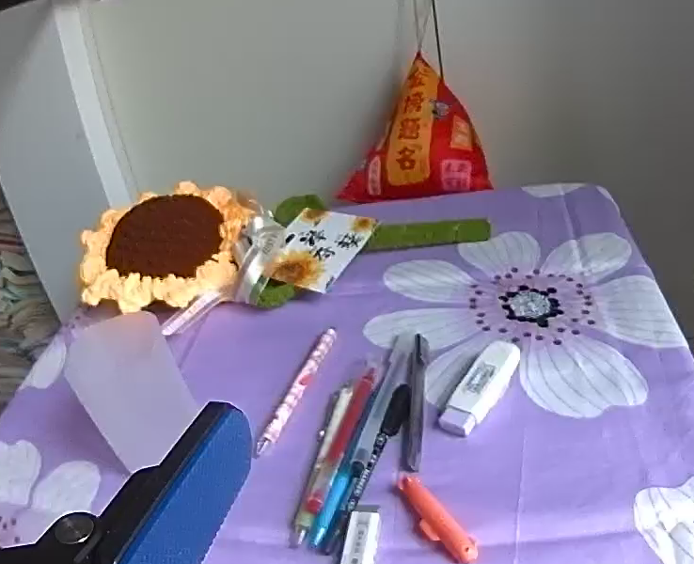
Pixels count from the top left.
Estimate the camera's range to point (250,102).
81.8 centimeters, roughly.
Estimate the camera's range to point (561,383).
37.1 centimeters, roughly.
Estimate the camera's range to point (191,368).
47.4 centimeters, roughly.
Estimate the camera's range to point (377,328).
46.8 centimeters, roughly.
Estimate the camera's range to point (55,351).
54.1 centimeters, roughly.
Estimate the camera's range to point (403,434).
36.9 centimeters, roughly.
